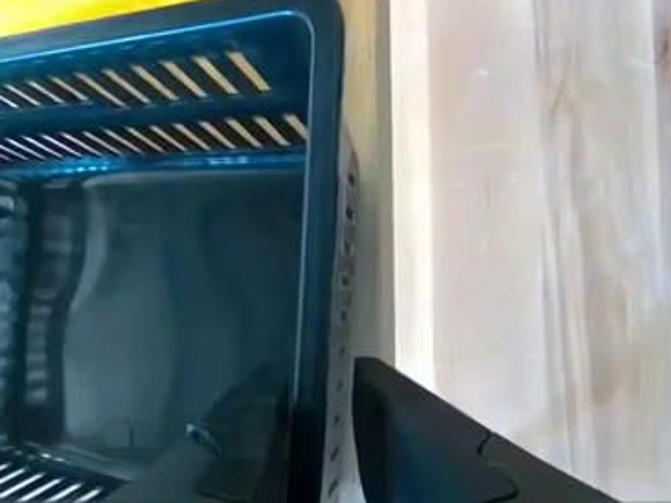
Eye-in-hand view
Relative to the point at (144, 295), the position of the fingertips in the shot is lower.
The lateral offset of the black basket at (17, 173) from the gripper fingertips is 4 inches left.
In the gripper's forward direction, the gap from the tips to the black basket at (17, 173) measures 4 inches.
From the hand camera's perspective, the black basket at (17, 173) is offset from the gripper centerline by 1 inch up.
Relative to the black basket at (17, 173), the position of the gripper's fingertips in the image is lower.
